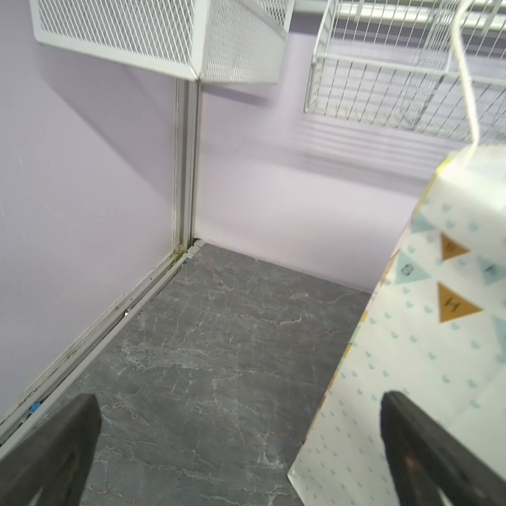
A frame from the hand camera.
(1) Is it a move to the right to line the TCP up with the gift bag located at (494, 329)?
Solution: Yes
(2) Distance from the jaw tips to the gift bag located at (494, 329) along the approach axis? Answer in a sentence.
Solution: The remaining forward travel before the fingers are even with the gift bag located at (494, 329) is 24 mm.
